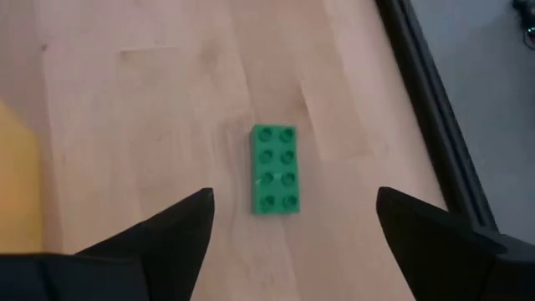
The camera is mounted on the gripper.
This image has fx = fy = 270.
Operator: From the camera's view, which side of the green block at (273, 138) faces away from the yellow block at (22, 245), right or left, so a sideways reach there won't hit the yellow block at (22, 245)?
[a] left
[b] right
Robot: b
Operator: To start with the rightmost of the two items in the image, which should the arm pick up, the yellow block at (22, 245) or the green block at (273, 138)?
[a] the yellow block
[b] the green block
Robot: b
